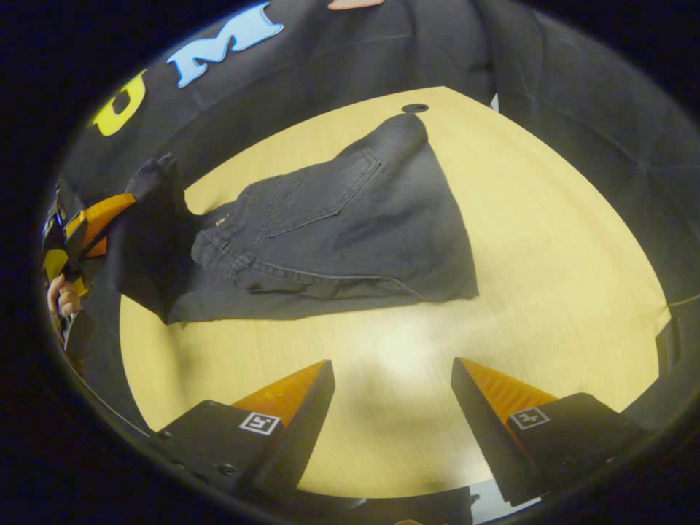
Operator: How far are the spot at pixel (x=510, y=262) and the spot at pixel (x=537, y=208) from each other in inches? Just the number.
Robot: 3.6
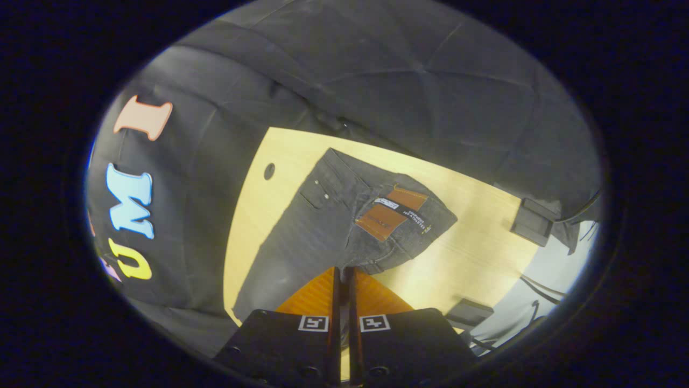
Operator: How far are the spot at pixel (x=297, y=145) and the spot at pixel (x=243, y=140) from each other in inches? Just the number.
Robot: 13.3
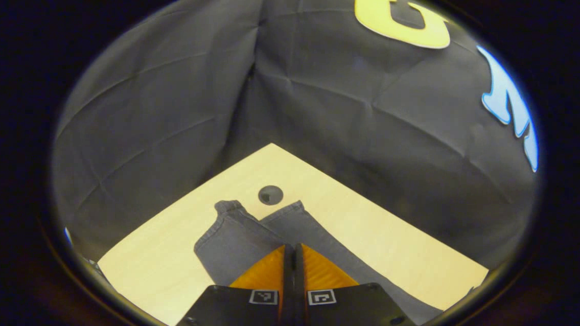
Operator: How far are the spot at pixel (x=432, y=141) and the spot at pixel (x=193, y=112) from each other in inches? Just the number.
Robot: 40.6
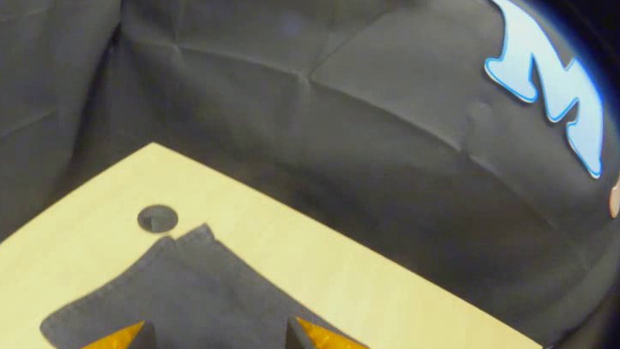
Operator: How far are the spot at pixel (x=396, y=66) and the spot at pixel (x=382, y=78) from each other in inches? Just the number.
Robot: 1.7
